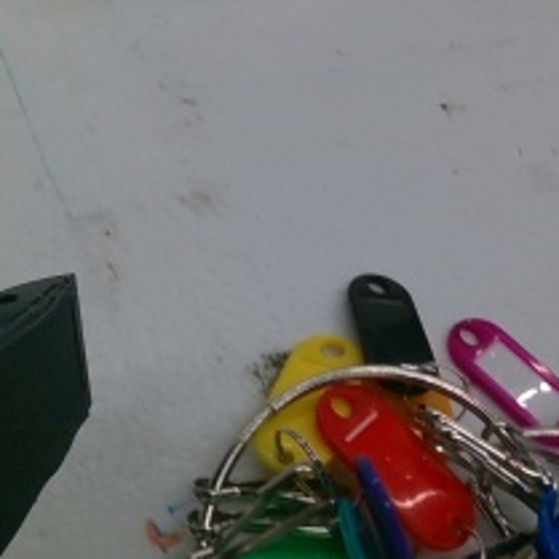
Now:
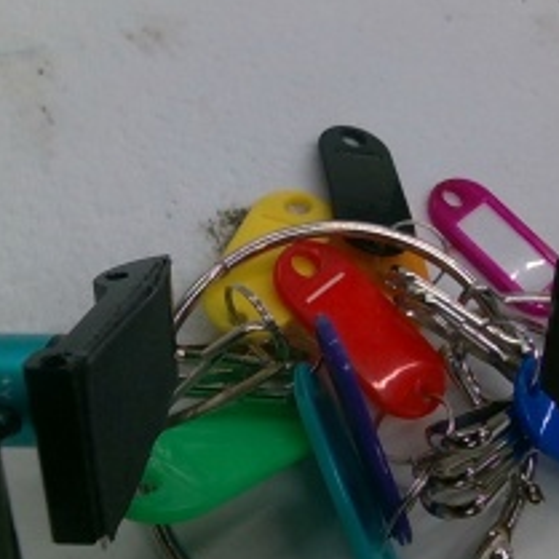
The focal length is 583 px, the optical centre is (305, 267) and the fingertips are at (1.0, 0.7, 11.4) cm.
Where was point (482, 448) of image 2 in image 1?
out of view
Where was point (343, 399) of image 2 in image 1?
[382, 532]
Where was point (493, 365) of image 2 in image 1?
[517, 496]
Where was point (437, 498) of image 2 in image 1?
out of view
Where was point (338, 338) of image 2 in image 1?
[376, 475]
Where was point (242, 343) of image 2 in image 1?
[290, 481]
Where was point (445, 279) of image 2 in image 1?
[467, 416]
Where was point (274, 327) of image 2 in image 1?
[319, 466]
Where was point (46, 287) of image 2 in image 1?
[113, 429]
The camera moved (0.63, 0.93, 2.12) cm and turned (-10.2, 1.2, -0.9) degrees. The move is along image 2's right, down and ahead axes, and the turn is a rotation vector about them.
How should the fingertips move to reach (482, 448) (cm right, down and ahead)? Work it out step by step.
Same point in image 1: out of view, so can't triangulate
Estimated depth ≈ 12.1 cm
Right of the camera = (x - centre x) × depth / focal length = (482 - 305) × 12.1 / 583 = 3.7 cm
Down from the camera = (y - centre y) × depth / focal length = (448 - 267) × 12.1 / 583 = 3.8 cm
Offset = (right, down, depth) - fingertips = (3.7, 3.8, 12.1) - (1.0, 0.7, 11.4) = (2.7, 3.1, 0.7) cm
Is that point where the fingertips would close? no
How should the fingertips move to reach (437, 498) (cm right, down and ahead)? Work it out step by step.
Same point in image 1: out of view, so can't triangulate
Estimated depth ≈ 12.1 cm
Right of the camera = (x - centre x) × depth / focal length = (437 - 305) × 12.1 / 583 = 2.7 cm
Down from the camera = (y - centre y) × depth / focal length = (498 - 267) × 12.1 / 583 = 4.8 cm
Offset = (right, down, depth) - fingertips = (2.7, 4.8, 12.1) - (1.0, 0.7, 11.4) = (1.7, 4.1, 0.7) cm
Is that point where the fingertips would close? no
